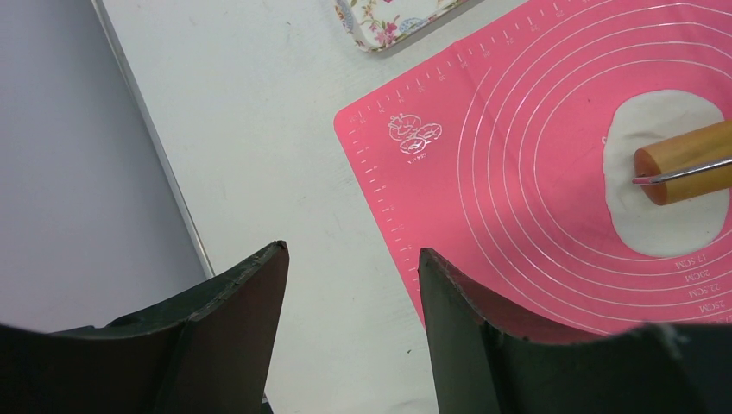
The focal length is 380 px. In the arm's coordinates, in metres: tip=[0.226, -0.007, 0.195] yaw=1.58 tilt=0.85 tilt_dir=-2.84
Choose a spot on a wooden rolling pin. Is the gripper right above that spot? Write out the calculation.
Wooden rolling pin: at (700, 147)
Spot straight below the gripper: (426, 213)
Offset right in the image ≈ 0.178 m
Offset up in the image ≈ 0.052 m
Image right, in the arm's axes = (cos(yaw), sin(yaw)) = (cos(1.58), sin(1.58)) = (-0.009, 1.000)
Image up, in the arm's axes = (-sin(yaw), cos(yaw)) = (-1.000, -0.009)
Move = offset right × image right + offset up × image up = 0.178 × (-0.009, 1.000) + 0.052 × (-1.000, -0.009) = (-0.054, 0.178) m
Target = tip + move = (0.226, -0.007) + (-0.054, 0.178) = (0.172, 0.171) m
Distance to move = √((-0.054)² + 0.178²) = 0.186 m
Lined up (within 0.02 m)? 0.186 ≥ 0.02, so no
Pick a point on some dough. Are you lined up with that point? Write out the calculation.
Dough: at (669, 230)
Spot straight below the gripper: (426, 213)
Offset right in the image ≈ 0.178 m
Offset up in the image ≈ -0.006 m
Image right, in the arm's axes = (cos(yaw), sin(yaw)) = (cos(1.58), sin(1.58)) = (-0.009, 1.000)
Image up, in the arm's axes = (-sin(yaw), cos(yaw)) = (-1.000, -0.009)
Move = offset right × image right + offset up × image up = 0.178 × (-0.009, 1.000) + (-0.006) × (-1.000, -0.009) = (0.004, 0.178) m
Target = tip + move = (0.226, -0.007) + (0.004, 0.178) = (0.230, 0.171) m
Distance to move = √(0.004² + 0.178²) = 0.178 m
Lined up (within 0.02 m)? 0.178 ≥ 0.02, so no
